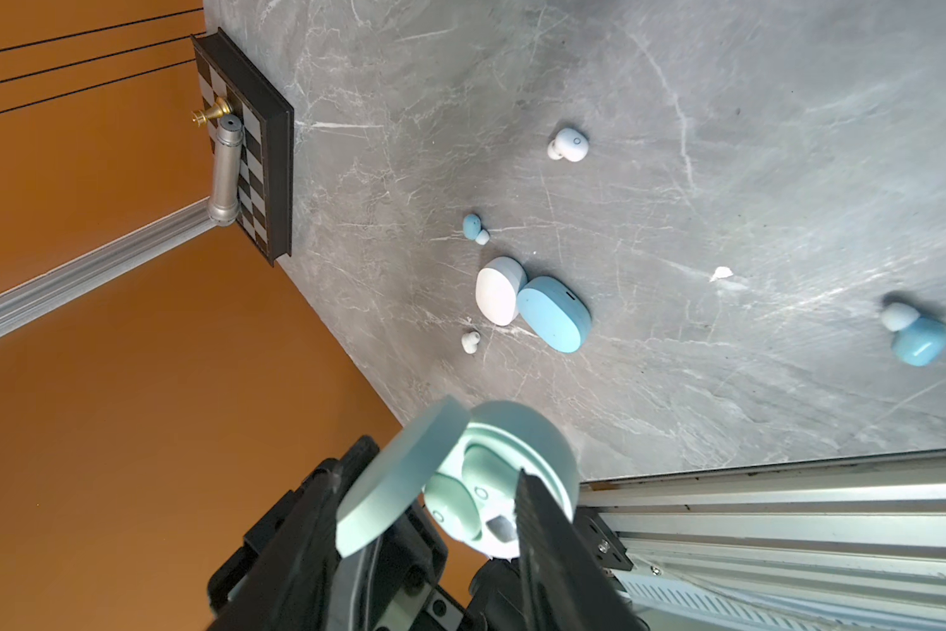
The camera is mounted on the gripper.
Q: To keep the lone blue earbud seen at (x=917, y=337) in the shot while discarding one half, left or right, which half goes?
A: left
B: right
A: A
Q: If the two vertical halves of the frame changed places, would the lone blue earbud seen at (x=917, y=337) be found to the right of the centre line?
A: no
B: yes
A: A
